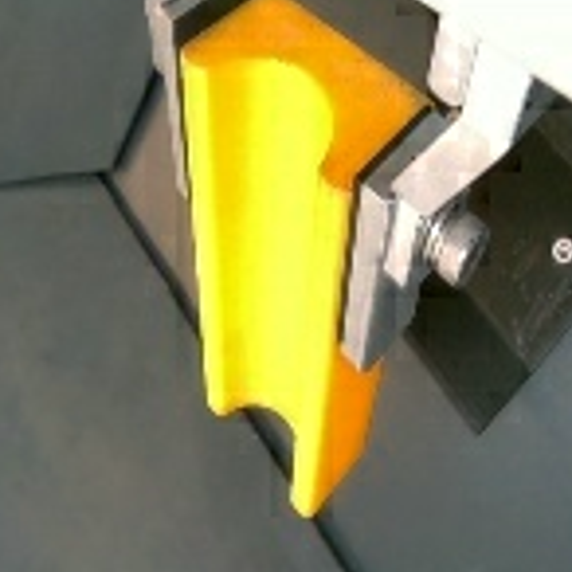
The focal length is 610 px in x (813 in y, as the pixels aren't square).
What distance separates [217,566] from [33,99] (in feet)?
0.934

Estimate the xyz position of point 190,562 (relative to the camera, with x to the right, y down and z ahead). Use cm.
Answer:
(-6.1, 13.3, 37.9)

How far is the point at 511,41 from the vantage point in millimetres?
78

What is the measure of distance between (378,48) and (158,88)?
0.170 m

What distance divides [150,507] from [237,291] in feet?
0.838

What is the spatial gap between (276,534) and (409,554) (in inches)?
3.32

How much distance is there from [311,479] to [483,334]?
0.604 feet

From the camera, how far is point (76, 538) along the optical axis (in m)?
0.382

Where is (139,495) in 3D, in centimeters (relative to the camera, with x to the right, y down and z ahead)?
(-9.7, 10.4, 39.3)

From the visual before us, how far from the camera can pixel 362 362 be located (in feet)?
0.433

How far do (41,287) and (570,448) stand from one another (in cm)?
35.8

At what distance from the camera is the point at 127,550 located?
1.247 ft

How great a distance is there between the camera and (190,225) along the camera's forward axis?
1.460 feet

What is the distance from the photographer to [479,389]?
0.317 metres

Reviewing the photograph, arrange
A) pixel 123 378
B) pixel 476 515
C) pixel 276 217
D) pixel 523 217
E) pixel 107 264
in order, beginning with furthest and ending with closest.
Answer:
pixel 107 264, pixel 123 378, pixel 476 515, pixel 523 217, pixel 276 217

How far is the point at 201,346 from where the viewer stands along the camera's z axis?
0.434m

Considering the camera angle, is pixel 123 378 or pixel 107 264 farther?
pixel 107 264

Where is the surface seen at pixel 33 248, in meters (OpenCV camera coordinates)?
(-0.191, -0.021, 0.458)

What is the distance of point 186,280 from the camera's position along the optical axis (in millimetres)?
450

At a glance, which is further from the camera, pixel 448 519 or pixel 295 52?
pixel 448 519

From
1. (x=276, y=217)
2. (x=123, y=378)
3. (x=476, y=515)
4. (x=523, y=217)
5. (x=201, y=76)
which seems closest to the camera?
(x=201, y=76)

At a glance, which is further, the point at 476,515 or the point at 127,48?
the point at 127,48

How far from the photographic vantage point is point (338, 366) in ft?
0.489
